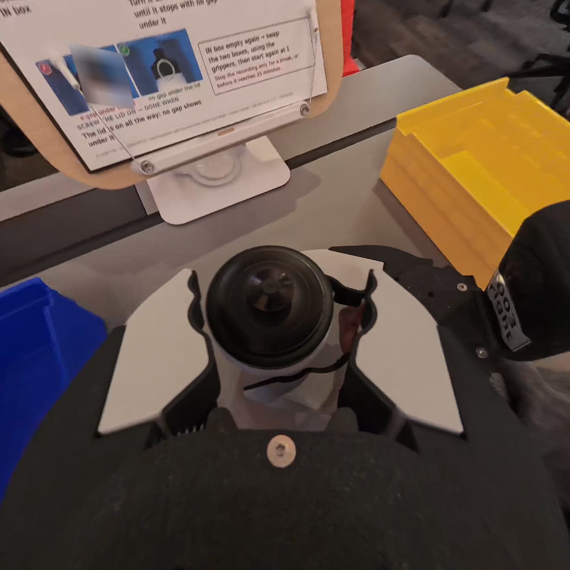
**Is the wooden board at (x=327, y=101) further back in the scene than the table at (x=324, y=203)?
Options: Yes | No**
No

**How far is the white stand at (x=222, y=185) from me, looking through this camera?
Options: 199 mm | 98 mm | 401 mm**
401 mm

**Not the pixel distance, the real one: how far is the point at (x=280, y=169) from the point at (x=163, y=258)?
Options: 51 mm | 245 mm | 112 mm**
245 mm

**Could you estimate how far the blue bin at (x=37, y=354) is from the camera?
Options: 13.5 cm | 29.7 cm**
29.7 cm

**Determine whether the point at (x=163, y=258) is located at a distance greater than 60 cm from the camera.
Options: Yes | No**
No

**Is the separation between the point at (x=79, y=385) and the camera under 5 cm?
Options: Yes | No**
No

